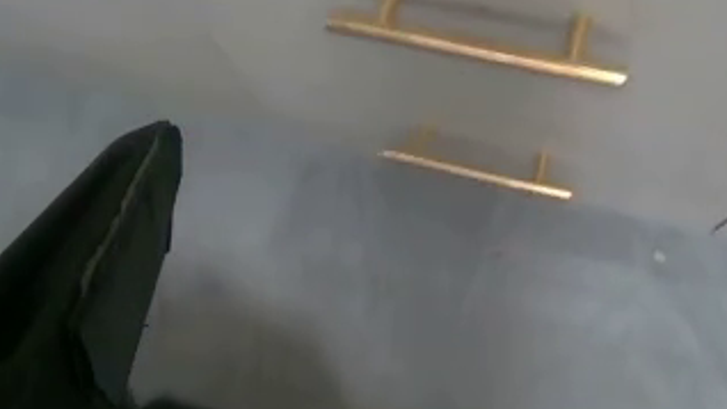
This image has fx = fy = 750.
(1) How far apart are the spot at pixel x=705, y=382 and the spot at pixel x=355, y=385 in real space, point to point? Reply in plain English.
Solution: The actual distance between the spot at pixel x=705, y=382 and the spot at pixel x=355, y=385 is close to 0.328 meters.
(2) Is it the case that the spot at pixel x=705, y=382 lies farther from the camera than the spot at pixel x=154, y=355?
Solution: No.
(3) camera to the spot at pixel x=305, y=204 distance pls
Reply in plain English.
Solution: The image puts the spot at pixel x=305, y=204 at a depth of 0.788 meters.
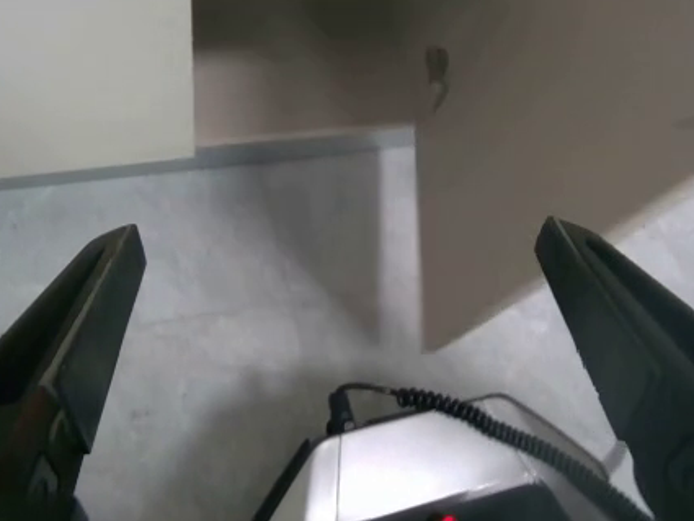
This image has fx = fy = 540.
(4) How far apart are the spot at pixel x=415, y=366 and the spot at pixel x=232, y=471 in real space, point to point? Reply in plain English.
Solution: The actual distance between the spot at pixel x=415, y=366 and the spot at pixel x=232, y=471 is close to 0.333 meters.
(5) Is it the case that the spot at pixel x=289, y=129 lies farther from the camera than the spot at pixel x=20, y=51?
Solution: Yes.
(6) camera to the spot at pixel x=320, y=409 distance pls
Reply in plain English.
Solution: The image puts the spot at pixel x=320, y=409 at a depth of 0.810 meters.
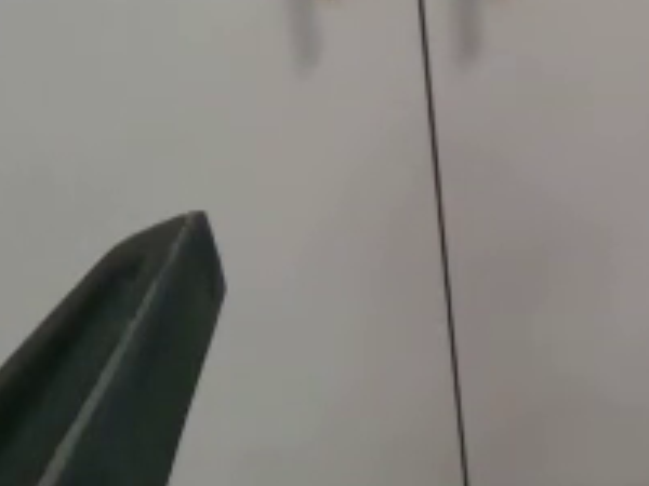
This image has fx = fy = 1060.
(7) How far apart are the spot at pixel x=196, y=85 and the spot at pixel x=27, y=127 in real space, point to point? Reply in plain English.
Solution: The actual distance between the spot at pixel x=196, y=85 and the spot at pixel x=27, y=127 is close to 0.095 meters.
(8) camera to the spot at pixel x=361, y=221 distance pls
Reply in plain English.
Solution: The image puts the spot at pixel x=361, y=221 at a depth of 0.586 meters.
